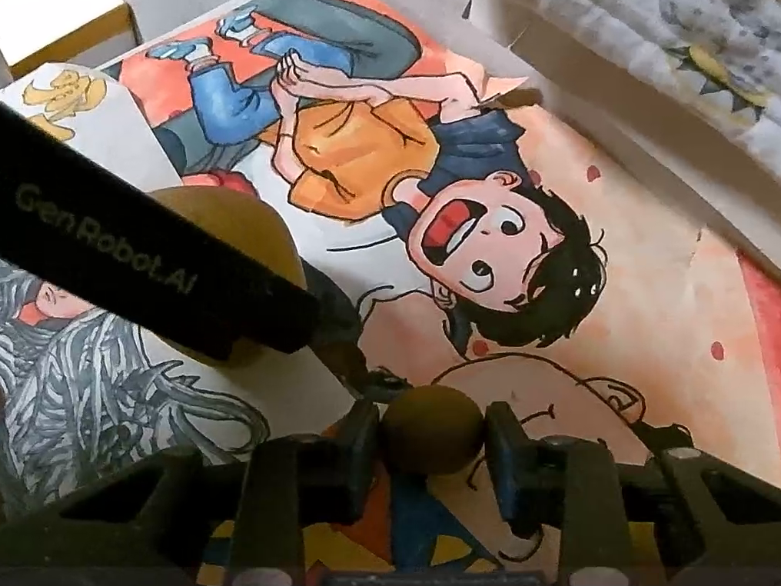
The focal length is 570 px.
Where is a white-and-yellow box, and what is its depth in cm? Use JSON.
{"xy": [57, 22], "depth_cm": 72.0}
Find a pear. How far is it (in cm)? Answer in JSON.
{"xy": [241, 226], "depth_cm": 16.5}
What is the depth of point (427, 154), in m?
0.247
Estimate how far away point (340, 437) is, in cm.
11.3
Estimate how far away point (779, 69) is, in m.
0.141
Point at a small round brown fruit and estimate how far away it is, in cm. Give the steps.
Pixel: (431, 430)
Opposite edges: (430, 384), (436, 475)
Size in pixels = sqrt((436 - 430)^2 + (475 - 384)^2) = 91 px
Real size ≈ 2.3 cm
Depth = focal length * real size / size in pixels = 570 * 2.3 / 91 = 14.4 cm
